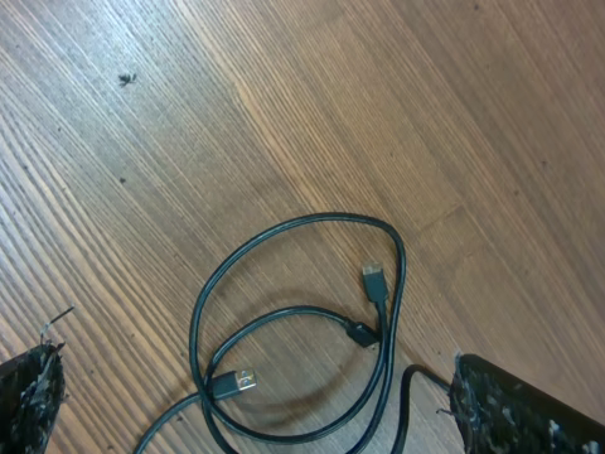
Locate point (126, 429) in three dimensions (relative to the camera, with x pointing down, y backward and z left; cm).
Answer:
(14.0, -26.9, 12.1)

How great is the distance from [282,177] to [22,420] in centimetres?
22.7

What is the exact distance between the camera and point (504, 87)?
325 mm

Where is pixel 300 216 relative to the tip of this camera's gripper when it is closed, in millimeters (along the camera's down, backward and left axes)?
(-42, -197, -8)

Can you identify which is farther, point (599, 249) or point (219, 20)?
point (599, 249)

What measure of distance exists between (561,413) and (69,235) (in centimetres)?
26.8

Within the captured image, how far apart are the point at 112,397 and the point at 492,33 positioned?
1.250 feet

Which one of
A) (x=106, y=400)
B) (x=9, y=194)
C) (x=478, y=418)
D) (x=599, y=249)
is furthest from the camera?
(x=599, y=249)

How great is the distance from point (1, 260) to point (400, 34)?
313 mm

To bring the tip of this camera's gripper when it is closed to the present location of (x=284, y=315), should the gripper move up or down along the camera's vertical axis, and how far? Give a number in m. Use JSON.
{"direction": "down", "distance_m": 0.029}

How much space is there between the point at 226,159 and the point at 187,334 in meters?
0.124

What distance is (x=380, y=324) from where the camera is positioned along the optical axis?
12.24 inches

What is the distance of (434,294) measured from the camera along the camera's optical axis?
0.321 metres

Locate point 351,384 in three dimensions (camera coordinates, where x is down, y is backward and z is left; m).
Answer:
(0.117, -0.308, -0.035)

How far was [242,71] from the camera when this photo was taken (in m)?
0.275

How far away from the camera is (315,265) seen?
0.296m

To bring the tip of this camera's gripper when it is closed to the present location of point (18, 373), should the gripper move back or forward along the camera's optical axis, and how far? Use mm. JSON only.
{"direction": "back", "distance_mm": 21}

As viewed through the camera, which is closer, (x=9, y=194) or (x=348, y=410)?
(x=9, y=194)

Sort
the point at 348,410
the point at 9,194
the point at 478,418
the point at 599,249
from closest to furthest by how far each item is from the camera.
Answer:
the point at 478,418 < the point at 9,194 < the point at 348,410 < the point at 599,249

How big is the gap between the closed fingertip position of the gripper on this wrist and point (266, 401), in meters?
0.219

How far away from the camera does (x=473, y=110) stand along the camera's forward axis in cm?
32.0

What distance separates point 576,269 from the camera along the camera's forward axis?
1.152 ft

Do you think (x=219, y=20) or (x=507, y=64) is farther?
(x=507, y=64)

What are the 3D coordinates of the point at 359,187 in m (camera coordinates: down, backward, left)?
(-0.029, -0.301, -0.040)

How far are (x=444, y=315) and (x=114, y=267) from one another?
0.803 feet

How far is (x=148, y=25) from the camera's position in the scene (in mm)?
258

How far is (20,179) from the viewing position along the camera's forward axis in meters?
0.244
